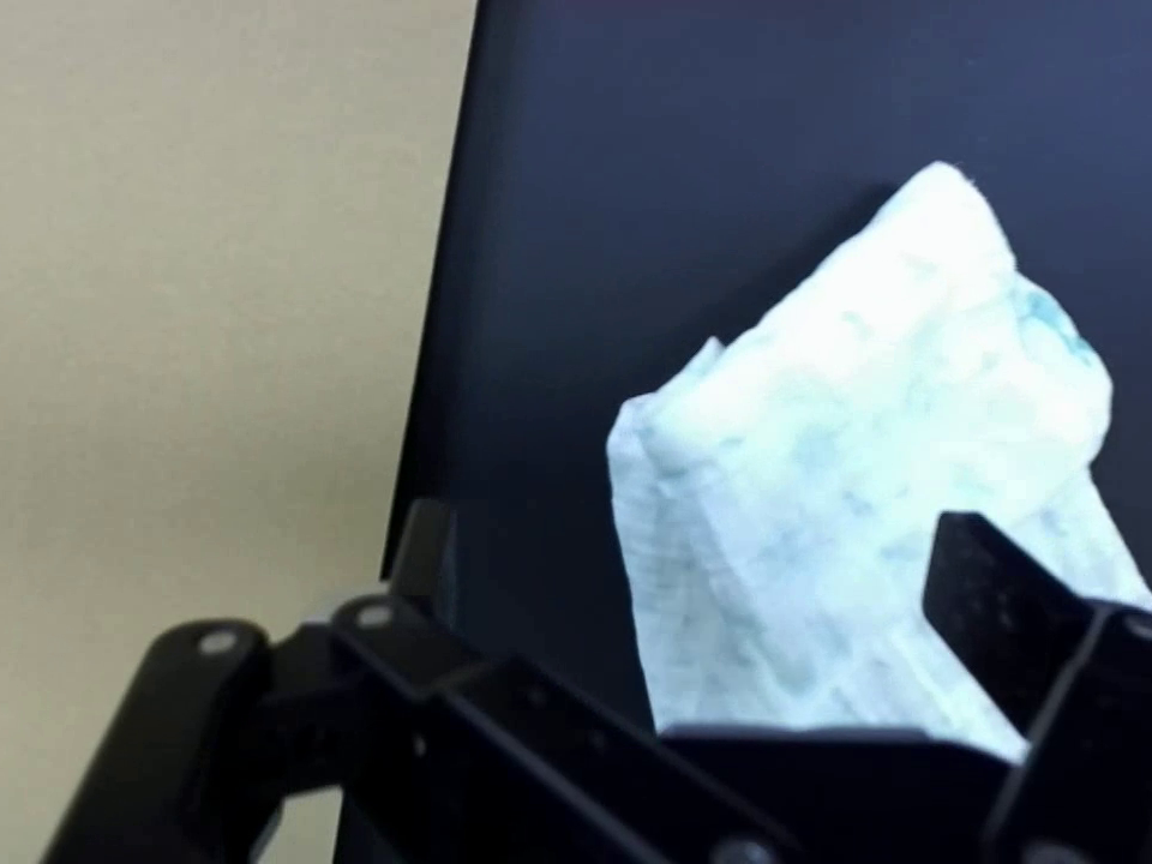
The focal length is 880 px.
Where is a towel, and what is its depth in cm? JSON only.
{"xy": [903, 403], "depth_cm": 22.1}
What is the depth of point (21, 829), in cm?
31.1
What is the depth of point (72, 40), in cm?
24.1
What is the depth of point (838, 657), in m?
0.248
